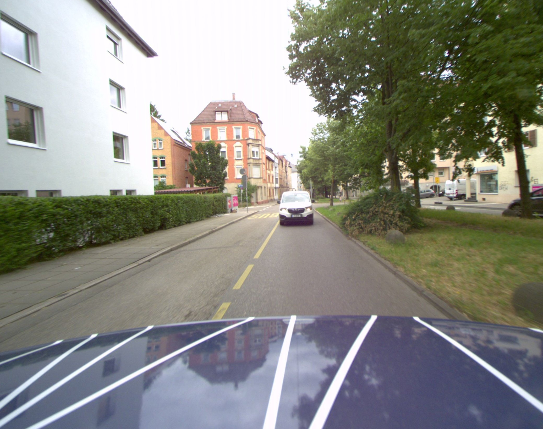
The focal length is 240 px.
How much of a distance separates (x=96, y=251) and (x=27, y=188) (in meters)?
3.72

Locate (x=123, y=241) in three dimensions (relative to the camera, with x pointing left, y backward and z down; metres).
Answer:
(5.42, -9.56, 0.94)

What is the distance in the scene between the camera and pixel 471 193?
77.2ft

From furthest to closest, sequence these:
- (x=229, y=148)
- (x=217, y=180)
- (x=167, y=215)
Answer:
(x=229, y=148) > (x=217, y=180) > (x=167, y=215)

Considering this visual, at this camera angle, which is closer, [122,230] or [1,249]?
[1,249]

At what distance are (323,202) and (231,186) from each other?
1534cm

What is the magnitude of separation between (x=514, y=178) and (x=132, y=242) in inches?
1079

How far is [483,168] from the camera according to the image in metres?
21.0

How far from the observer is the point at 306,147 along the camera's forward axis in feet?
130

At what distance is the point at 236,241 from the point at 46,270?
5.14 m

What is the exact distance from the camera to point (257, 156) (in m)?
39.5

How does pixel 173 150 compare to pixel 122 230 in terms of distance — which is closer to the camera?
pixel 122 230

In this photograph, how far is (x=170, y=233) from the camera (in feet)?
39.2

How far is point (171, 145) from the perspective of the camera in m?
40.0

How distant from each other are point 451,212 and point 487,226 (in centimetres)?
423

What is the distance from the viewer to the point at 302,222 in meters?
11.8

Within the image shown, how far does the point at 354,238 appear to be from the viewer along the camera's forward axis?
7.32m

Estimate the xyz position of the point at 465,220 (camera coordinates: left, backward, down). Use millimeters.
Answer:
(-7986, -9072, 238)

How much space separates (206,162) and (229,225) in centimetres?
1151

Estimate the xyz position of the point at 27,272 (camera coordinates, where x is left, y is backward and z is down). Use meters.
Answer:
(5.78, -6.46, 1.34)

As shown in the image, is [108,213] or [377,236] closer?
[377,236]

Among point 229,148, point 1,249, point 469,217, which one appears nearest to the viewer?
point 1,249

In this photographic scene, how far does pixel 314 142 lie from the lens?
847 inches
